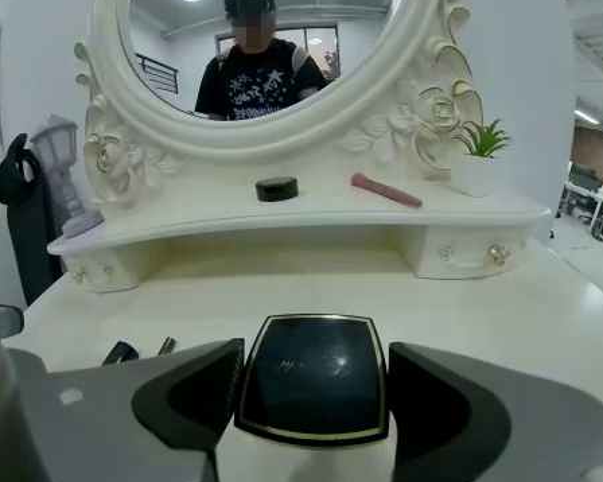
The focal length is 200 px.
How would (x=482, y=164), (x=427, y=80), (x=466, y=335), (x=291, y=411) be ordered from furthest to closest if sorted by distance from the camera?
(x=427, y=80) → (x=482, y=164) → (x=466, y=335) → (x=291, y=411)

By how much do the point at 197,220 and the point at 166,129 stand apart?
0.159 m

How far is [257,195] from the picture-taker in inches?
9.10

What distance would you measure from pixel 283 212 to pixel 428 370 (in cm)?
16.2

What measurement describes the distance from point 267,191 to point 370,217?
11.5cm

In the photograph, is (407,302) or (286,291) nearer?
(407,302)

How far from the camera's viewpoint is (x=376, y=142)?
0.245 m

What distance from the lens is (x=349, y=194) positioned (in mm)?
220

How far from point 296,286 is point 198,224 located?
0.408 feet

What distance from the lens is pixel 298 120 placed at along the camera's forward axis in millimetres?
229

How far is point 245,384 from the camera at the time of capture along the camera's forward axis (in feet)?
0.302

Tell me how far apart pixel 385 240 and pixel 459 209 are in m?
0.134

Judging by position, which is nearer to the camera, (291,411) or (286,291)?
(291,411)

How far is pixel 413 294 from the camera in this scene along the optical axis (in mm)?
194

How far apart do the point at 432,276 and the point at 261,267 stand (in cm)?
21.5

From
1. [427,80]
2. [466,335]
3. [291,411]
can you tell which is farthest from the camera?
[427,80]

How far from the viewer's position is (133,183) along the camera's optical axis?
0.939 feet

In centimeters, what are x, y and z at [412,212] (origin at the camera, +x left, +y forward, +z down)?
(-9.5, 16.0, -2.6)

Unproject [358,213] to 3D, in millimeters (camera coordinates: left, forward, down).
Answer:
(-50, 172, -24)

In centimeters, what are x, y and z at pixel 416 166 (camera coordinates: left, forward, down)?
(-16.0, 25.1, -10.6)

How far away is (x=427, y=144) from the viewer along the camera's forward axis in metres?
0.231

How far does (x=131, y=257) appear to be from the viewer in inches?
9.67

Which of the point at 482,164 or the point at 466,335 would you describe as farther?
the point at 482,164
